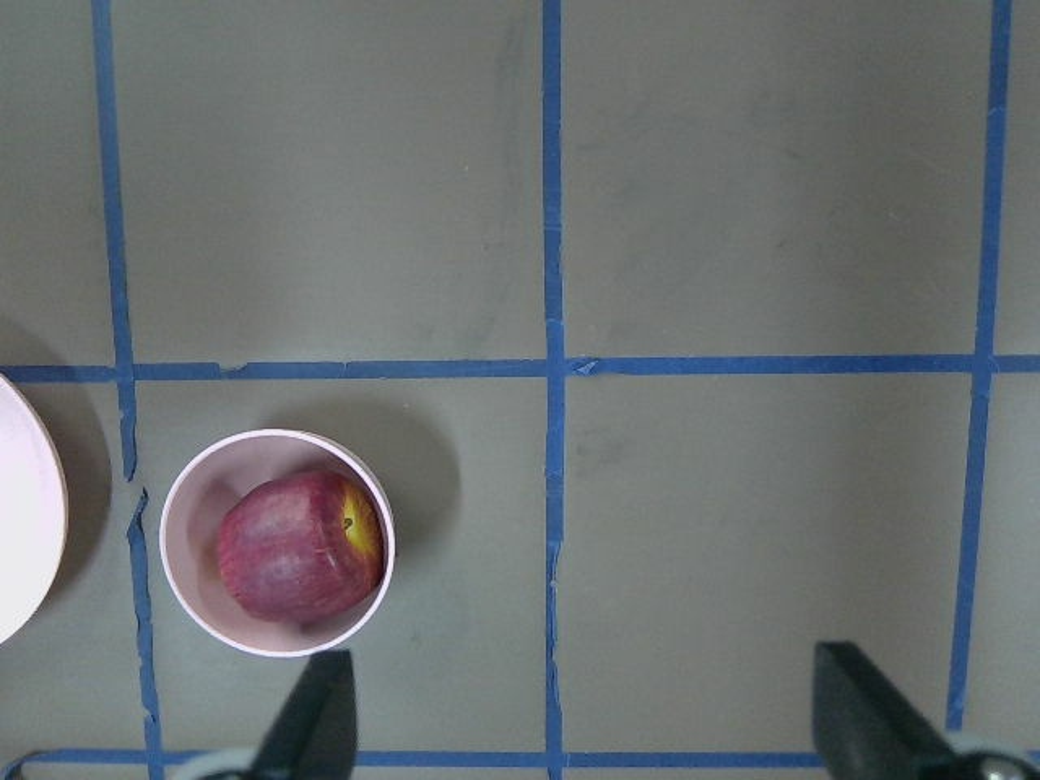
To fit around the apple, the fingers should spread 79 mm.
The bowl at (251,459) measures 118 mm across.
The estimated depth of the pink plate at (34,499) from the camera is 430 mm.
